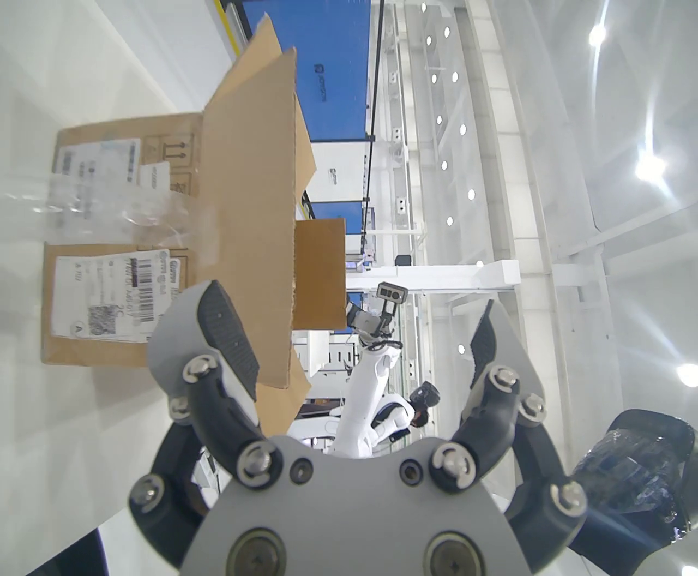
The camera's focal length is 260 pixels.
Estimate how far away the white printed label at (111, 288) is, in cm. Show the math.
Real size ≈ 7.5 cm
Endpoints: (111, 255), (111, 339)
Size in the image = 339 - 255 = 84 px
Depth = focal length × real size / size in the image = 260 × 7.5 / 84 = 23.2 cm
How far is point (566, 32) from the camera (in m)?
3.730
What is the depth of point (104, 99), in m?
0.286
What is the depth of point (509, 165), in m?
4.975
